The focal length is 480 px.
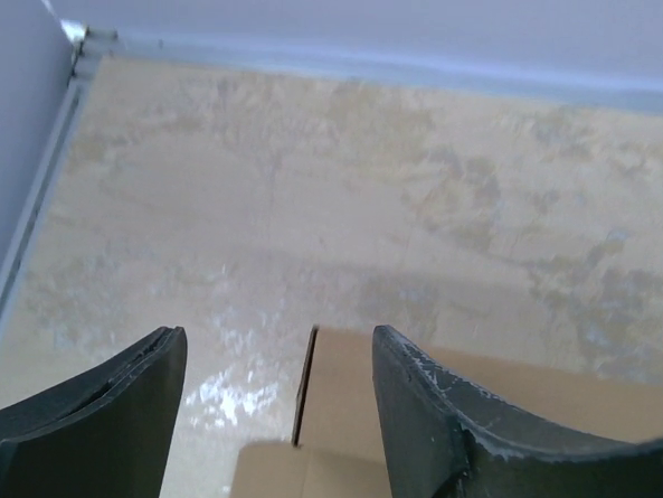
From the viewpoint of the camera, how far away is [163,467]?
12.2 cm

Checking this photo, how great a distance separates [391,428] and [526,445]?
0.06 metres

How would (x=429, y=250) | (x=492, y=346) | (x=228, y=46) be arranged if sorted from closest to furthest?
(x=492, y=346)
(x=429, y=250)
(x=228, y=46)

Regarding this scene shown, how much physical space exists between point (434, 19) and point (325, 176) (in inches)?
7.42

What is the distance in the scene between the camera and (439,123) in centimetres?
50.5

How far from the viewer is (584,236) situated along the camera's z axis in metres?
0.47

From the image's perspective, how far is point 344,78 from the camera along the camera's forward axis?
52.4 centimetres

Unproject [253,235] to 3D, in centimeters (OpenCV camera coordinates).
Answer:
(-7.6, -1.3, 46.2)

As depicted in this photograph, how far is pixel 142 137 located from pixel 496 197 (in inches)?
14.45

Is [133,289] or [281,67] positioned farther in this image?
[281,67]

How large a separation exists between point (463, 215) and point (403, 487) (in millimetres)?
390

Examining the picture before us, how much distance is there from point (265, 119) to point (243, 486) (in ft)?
1.16

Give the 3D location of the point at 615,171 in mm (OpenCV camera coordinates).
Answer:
(279, -76, 489)

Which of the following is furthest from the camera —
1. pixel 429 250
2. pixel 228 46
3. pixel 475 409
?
pixel 228 46

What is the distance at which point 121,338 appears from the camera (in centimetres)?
42.6

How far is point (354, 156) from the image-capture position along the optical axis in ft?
1.61

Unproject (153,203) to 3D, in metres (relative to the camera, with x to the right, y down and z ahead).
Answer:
(-0.179, -0.046, 0.472)

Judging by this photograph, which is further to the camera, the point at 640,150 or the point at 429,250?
the point at 640,150

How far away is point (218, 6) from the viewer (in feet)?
1.65

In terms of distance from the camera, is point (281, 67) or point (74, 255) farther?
point (281, 67)

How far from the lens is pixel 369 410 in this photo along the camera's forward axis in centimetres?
22.6

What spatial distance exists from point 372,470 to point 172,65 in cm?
46.0

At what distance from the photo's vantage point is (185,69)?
20.70 inches
